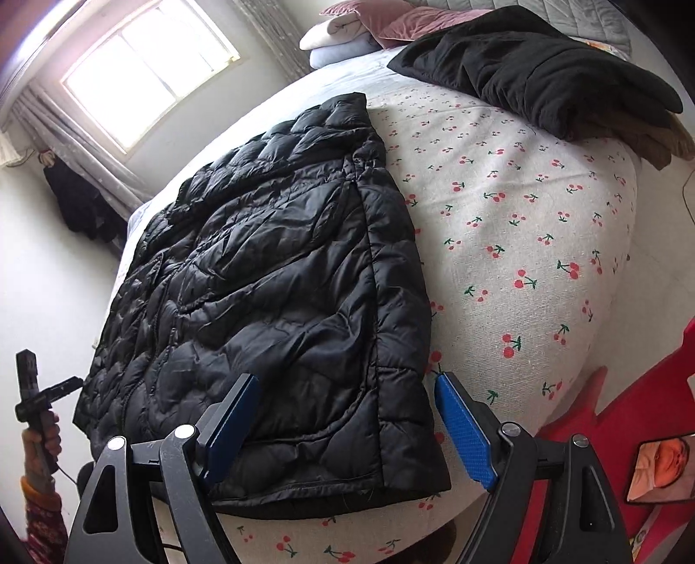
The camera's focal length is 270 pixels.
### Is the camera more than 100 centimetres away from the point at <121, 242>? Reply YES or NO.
YES

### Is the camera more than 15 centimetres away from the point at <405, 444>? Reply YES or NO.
NO

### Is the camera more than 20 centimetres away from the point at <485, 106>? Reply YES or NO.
YES

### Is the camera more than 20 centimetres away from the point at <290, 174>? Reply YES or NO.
YES

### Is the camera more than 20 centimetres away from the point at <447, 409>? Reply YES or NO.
NO

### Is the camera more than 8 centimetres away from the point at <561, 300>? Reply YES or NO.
YES

